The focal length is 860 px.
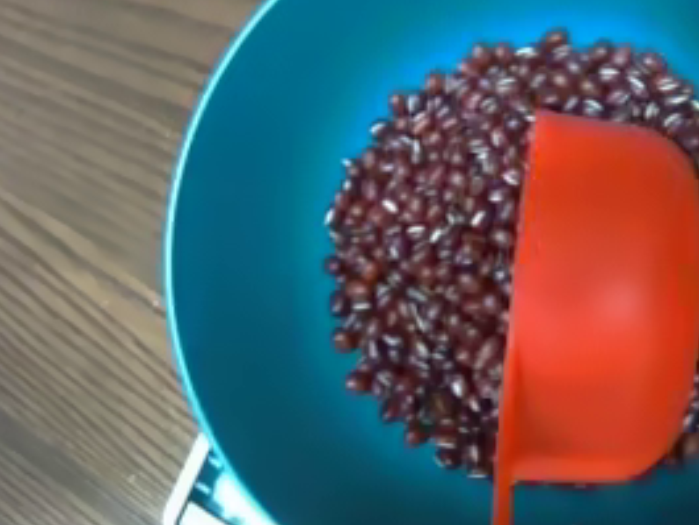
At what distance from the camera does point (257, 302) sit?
0.234 meters

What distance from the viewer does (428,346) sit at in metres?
0.240

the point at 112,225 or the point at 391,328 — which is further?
the point at 112,225

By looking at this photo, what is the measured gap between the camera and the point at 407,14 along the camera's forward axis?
22.8cm

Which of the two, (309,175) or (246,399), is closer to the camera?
(246,399)

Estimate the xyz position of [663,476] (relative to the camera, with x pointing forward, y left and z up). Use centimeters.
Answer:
(22.0, -8.5, -5.8)

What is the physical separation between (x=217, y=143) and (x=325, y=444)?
3.21 inches

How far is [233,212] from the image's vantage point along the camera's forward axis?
228 mm

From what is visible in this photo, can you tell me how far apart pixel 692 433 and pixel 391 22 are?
5.34 inches

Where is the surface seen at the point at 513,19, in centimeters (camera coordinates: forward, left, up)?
(23.5, -4.5, 6.7)

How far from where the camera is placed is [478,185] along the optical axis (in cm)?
23.2

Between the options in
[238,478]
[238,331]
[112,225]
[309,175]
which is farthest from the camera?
[112,225]

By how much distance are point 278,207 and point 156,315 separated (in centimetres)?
10.9

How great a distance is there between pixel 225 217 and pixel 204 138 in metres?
0.021

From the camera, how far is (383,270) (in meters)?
0.247

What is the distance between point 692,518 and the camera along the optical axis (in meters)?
0.197

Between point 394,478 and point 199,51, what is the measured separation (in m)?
0.178

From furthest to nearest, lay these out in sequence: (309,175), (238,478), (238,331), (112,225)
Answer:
(112,225) → (309,175) → (238,331) → (238,478)

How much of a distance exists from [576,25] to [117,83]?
0.182 metres

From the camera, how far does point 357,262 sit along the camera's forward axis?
250 mm

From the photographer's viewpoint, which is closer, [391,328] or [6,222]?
[391,328]

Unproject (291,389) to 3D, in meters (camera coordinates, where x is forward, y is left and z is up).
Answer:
(0.234, 0.014, -0.034)

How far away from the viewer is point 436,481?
0.238m
